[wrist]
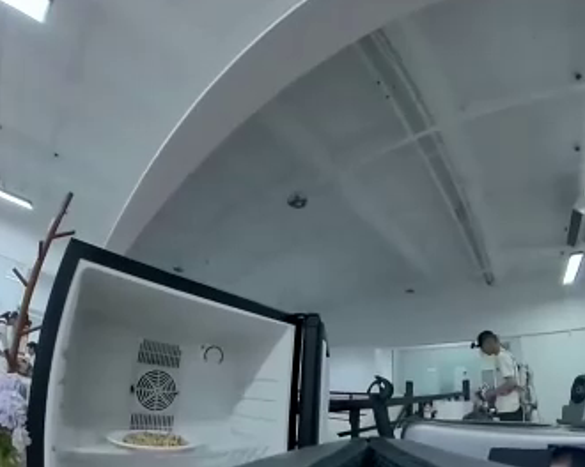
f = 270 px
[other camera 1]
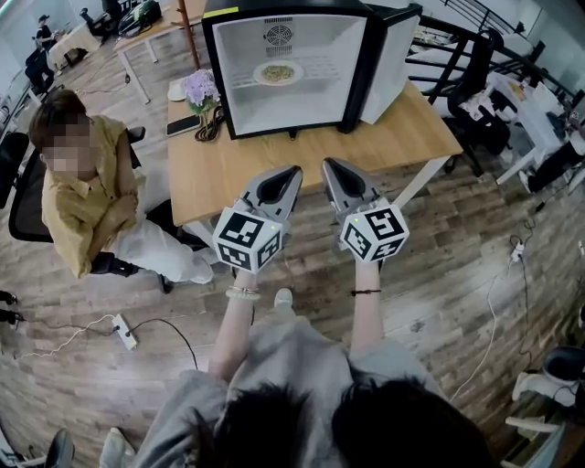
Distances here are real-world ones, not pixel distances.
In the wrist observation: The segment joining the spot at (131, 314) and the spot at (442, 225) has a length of 13 ft.
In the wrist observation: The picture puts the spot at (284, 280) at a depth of 17 ft.
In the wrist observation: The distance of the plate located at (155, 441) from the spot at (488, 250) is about 16 ft.
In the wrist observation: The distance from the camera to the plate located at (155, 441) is 1 ft.
